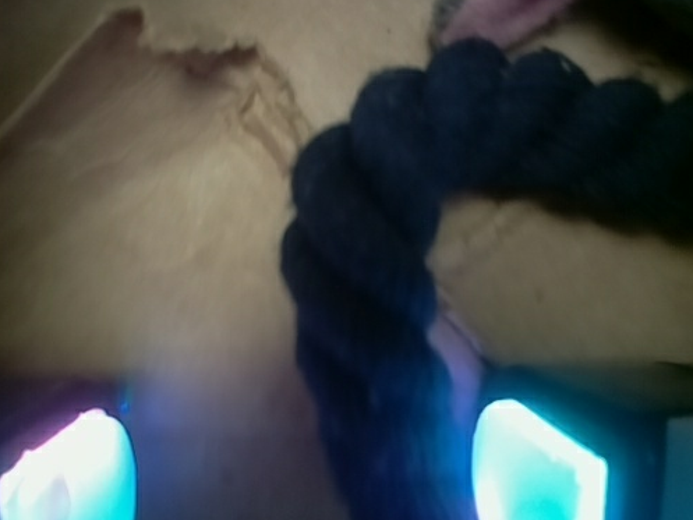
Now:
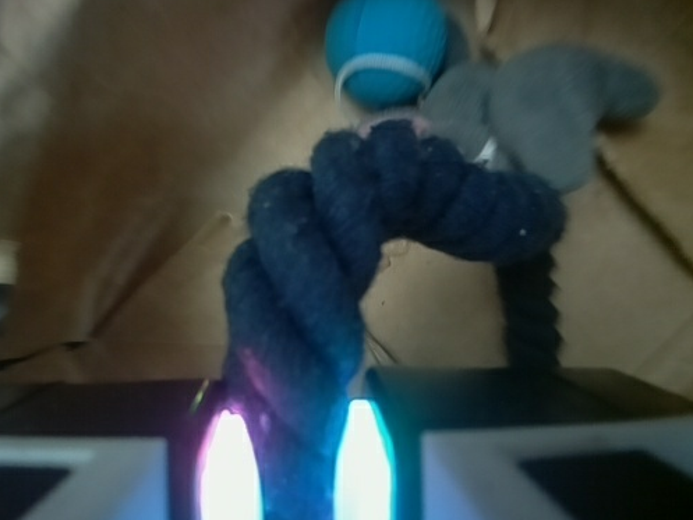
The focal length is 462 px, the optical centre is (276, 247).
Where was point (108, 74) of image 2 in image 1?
out of view
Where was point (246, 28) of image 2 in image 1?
out of view
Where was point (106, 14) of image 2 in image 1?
out of view
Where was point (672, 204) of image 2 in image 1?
out of view
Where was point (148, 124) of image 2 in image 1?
out of view
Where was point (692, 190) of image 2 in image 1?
out of view
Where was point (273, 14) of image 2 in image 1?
out of view
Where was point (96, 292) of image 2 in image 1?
out of view
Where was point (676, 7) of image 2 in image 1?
out of view
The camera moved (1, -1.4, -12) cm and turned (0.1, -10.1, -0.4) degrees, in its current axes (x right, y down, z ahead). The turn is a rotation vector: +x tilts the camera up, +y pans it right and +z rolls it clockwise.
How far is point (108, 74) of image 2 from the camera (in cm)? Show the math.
Match in image 1: out of view, so can't triangulate
Estimated depth ≈ 13.0 cm
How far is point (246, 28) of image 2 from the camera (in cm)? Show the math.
Match in image 1: out of view, so can't triangulate
Estimated depth ≈ 15.7 cm
